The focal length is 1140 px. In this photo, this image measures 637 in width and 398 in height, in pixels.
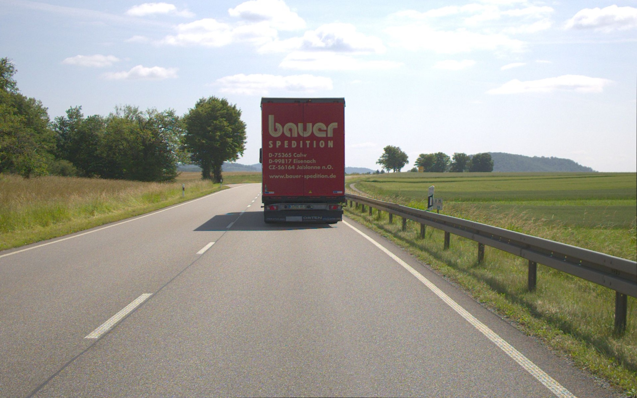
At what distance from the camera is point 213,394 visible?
808cm

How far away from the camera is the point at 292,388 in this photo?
8.26 meters

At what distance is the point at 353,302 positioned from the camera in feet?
46.2

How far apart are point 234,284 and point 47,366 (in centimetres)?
710

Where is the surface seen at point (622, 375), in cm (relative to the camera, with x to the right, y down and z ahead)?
(236, 139, 875)

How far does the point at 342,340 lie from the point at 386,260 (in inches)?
405

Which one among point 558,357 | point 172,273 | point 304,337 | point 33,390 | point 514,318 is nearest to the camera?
point 33,390

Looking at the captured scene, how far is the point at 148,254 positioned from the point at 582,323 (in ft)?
41.2

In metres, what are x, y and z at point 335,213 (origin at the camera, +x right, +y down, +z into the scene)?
(0.56, 0.55, 34.03)

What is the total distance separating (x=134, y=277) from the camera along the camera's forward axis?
687 inches

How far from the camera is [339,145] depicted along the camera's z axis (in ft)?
111

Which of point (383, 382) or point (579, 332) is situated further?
point (579, 332)

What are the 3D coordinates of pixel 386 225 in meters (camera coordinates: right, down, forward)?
(2.15, 0.92, 34.85)

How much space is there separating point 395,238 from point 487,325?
654 inches

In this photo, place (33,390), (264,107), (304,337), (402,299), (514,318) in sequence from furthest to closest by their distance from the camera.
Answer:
(264,107), (402,299), (514,318), (304,337), (33,390)

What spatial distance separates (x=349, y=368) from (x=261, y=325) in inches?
108

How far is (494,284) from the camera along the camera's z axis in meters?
15.6

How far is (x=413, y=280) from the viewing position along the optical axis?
1710cm

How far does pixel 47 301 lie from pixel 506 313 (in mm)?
5586

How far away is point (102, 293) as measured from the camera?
15.0 m

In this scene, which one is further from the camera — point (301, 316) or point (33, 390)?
point (301, 316)

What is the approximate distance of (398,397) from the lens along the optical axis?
7939mm
